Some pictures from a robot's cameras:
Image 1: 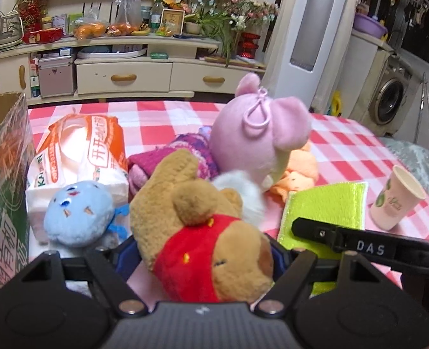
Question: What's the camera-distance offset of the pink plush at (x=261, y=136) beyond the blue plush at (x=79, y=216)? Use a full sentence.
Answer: The depth offset of the pink plush at (x=261, y=136) relative to the blue plush at (x=79, y=216) is 0.098m.

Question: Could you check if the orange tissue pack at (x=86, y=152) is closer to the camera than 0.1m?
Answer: nope

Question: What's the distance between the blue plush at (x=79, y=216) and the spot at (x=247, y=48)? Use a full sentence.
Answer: Going straight from the blue plush at (x=79, y=216) to the spot at (x=247, y=48) covers 1.615m.

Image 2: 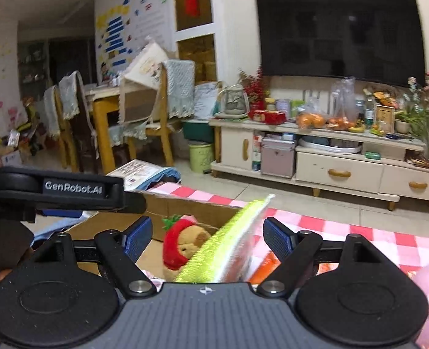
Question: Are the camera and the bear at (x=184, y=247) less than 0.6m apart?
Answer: yep

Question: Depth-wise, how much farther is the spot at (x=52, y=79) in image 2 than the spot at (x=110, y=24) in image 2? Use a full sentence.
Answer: The depth of the spot at (x=52, y=79) in image 2 exceeds that of the spot at (x=110, y=24) in image 2 by 0.804m.

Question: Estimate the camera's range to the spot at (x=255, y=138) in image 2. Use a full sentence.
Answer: The spot at (x=255, y=138) in image 2 is at a depth of 1.361m.

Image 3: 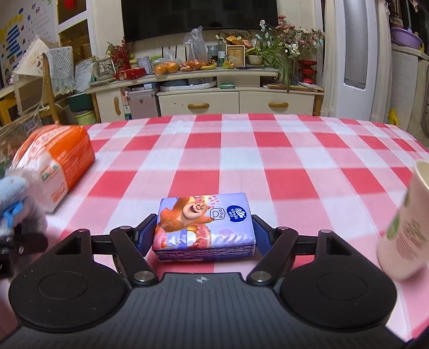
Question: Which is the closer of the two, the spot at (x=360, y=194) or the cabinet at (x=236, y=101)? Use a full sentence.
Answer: Measured from the camera, the closer of the spot at (x=360, y=194) and the cabinet at (x=236, y=101) is the spot at (x=360, y=194).

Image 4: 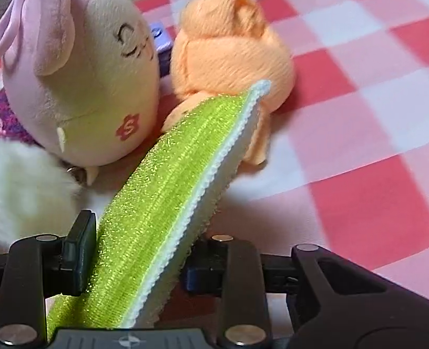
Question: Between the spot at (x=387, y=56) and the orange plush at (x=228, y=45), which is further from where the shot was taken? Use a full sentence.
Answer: Depth comparison of the orange plush at (x=228, y=45) and the spot at (x=387, y=56): the farther is the spot at (x=387, y=56).

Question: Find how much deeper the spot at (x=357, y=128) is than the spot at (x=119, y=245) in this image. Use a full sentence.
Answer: Subtracting the depth of the spot at (x=119, y=245) from that of the spot at (x=357, y=128) gives 0.093m.

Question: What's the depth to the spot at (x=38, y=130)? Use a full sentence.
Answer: From the lens, the spot at (x=38, y=130) is about 0.174m away.

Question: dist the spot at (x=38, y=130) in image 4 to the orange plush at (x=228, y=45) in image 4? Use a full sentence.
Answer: The real-world distance between the spot at (x=38, y=130) in image 4 and the orange plush at (x=228, y=45) in image 4 is approximately 0.105m.

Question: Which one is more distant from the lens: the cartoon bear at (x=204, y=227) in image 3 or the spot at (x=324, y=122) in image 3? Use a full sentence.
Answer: Of the cartoon bear at (x=204, y=227) in image 3 and the spot at (x=324, y=122) in image 3, the one sitting further away is the spot at (x=324, y=122) in image 3.

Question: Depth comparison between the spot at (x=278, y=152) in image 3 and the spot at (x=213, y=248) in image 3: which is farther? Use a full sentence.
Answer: Of the spot at (x=278, y=152) in image 3 and the spot at (x=213, y=248) in image 3, the more distant from the viewpoint is the spot at (x=278, y=152) in image 3.

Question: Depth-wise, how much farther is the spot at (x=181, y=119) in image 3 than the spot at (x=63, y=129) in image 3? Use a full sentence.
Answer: Subtracting the depth of the spot at (x=63, y=129) in image 3 from that of the spot at (x=181, y=119) in image 3 gives 0.171m.

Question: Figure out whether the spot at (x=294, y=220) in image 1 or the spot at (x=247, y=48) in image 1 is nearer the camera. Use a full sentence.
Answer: The nearer to the camera, of the spot at (x=247, y=48) in image 1 and the spot at (x=294, y=220) in image 1, is the spot at (x=294, y=220) in image 1.

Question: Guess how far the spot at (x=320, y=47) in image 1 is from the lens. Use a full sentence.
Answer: Looking through the camera, the spot at (x=320, y=47) in image 1 is about 1.188m away.

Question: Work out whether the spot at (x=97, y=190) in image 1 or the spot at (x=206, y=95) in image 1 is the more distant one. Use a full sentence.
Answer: Of the spot at (x=97, y=190) in image 1 and the spot at (x=206, y=95) in image 1, the more distant from the viewpoint is the spot at (x=206, y=95) in image 1.

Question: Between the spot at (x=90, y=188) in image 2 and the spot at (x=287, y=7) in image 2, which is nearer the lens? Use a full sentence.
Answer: In the comparison between the spot at (x=287, y=7) in image 2 and the spot at (x=90, y=188) in image 2, the closer to the camera is the spot at (x=90, y=188) in image 2.

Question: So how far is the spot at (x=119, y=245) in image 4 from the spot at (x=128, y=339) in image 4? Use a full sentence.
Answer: The vector from the spot at (x=119, y=245) in image 4 to the spot at (x=128, y=339) in image 4 has a length of 0.045m.

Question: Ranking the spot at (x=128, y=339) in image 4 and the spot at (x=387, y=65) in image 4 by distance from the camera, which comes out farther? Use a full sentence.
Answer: When the spot at (x=128, y=339) in image 4 and the spot at (x=387, y=65) in image 4 are compared by camera distance, the farther is the spot at (x=387, y=65) in image 4.

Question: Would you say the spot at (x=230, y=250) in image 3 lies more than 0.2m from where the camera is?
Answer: nope

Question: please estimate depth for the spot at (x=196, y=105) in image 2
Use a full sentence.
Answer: The range from the camera to the spot at (x=196, y=105) in image 2 is 1.714m.

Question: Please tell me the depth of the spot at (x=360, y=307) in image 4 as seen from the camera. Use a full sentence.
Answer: Relative to the camera, the spot at (x=360, y=307) in image 4 sits at a depth of 0.067m.

